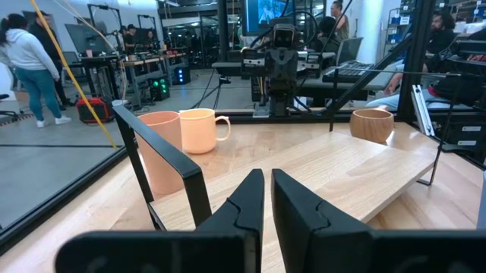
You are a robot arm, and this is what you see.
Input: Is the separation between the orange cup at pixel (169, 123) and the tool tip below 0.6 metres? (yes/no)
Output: yes
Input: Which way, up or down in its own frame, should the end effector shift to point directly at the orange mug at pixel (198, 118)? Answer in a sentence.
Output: For pointing at the orange mug at pixel (198, 118), the required vertical shift in the gripper's own frame is down.
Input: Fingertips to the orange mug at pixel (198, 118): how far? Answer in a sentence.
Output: Measured at the fingertips, my distance to the orange mug at pixel (198, 118) is 0.446 metres.
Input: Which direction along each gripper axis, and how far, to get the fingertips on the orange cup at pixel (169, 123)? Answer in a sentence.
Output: The fingertips will meet the orange cup at pixel (169, 123) after a gripper-frame move of 0.130 metres left, 0.055 metres down and 0.274 metres forward.
